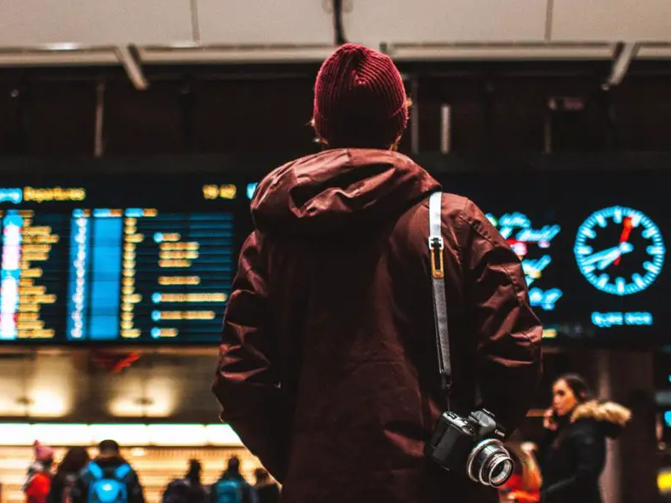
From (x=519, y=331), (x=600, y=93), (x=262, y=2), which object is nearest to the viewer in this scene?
(x=519, y=331)

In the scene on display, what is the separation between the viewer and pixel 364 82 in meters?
1.65

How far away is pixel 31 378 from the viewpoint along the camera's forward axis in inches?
353

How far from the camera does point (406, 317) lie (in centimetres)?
159

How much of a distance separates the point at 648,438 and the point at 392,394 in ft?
20.6

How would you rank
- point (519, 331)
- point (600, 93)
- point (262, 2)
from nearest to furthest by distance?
point (519, 331) → point (262, 2) → point (600, 93)

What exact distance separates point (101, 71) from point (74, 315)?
204cm

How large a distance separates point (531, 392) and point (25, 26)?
4.18m

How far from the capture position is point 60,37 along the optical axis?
16.6 ft

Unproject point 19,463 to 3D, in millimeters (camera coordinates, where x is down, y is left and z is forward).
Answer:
(2329, 3472, 10533)

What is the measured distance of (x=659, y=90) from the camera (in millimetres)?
6569

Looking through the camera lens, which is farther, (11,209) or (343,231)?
(11,209)

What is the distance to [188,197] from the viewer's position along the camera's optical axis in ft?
16.8

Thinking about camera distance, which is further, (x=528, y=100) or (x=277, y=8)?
(x=528, y=100)

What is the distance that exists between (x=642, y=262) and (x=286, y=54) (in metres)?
2.27

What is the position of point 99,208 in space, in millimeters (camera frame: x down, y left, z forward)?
(-233, 1268, 5135)

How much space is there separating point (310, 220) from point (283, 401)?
33 centimetres

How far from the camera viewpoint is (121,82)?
6.73 m

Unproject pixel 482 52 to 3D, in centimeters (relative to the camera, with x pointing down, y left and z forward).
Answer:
(-113, -83, 533)

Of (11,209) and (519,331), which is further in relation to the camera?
(11,209)

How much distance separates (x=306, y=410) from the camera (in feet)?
5.17

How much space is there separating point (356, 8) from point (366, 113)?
327 centimetres

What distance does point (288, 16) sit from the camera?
489cm
